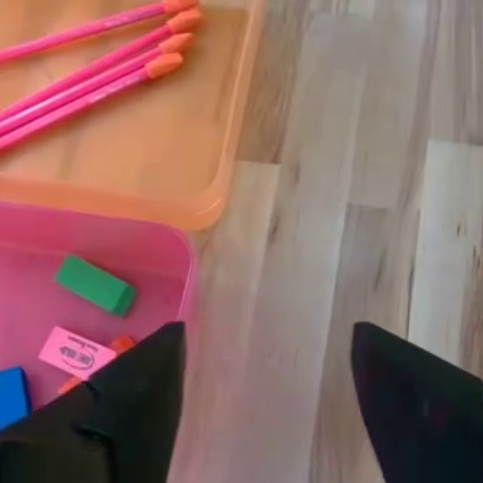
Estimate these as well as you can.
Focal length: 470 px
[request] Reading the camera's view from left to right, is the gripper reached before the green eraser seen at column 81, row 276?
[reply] no
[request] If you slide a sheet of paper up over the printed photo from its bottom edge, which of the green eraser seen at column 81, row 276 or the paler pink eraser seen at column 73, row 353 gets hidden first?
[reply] the paler pink eraser
